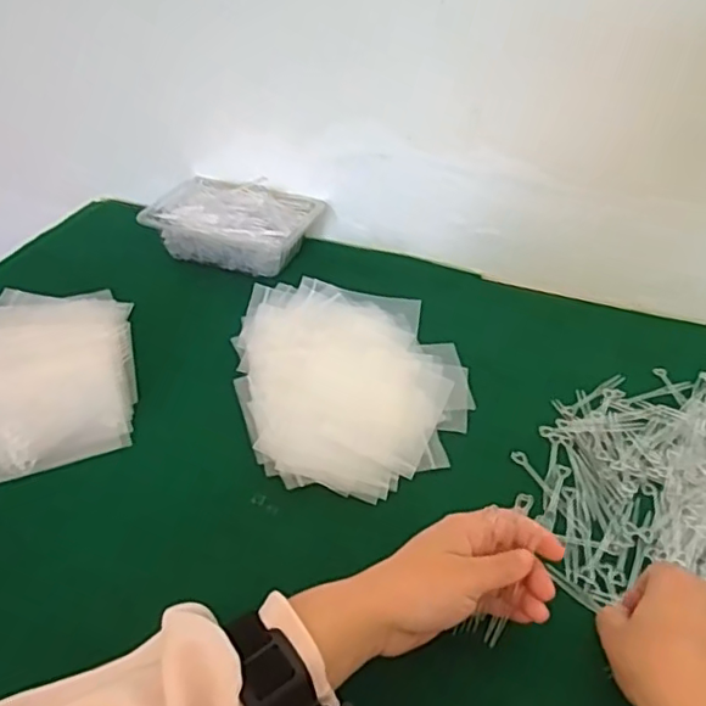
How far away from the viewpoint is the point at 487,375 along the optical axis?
63.5 centimetres

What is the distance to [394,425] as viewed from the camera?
1.878 ft

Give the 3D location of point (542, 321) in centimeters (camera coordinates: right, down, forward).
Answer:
(19.1, -3.1, 70.6)

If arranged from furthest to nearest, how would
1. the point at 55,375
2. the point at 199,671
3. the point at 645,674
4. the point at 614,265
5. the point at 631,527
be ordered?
the point at 614,265, the point at 55,375, the point at 631,527, the point at 645,674, the point at 199,671

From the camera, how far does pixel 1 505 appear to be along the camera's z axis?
514 mm

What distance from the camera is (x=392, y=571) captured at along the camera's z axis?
39.8cm

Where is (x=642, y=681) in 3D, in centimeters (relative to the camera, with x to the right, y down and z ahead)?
(15.2, 17.2, 36.7)

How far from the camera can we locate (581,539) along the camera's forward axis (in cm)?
49.7

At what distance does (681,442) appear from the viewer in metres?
0.566

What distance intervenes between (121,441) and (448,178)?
0.421 meters

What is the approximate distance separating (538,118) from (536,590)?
0.459 m

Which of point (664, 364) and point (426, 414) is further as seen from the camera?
point (664, 364)

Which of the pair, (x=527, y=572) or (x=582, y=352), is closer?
(x=527, y=572)

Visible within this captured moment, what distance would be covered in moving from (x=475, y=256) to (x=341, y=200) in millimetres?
163

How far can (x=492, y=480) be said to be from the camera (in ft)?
1.775

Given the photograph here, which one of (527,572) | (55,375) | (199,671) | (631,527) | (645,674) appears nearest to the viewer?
(199,671)

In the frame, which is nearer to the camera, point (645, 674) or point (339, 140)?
point (645, 674)

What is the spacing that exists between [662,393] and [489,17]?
15.04 inches

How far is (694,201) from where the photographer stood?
65.7 cm

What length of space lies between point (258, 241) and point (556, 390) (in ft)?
1.092

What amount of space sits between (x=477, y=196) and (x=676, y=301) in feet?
0.744

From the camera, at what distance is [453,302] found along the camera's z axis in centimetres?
71.9

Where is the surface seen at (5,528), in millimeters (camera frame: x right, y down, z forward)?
(-252, 128, 507)
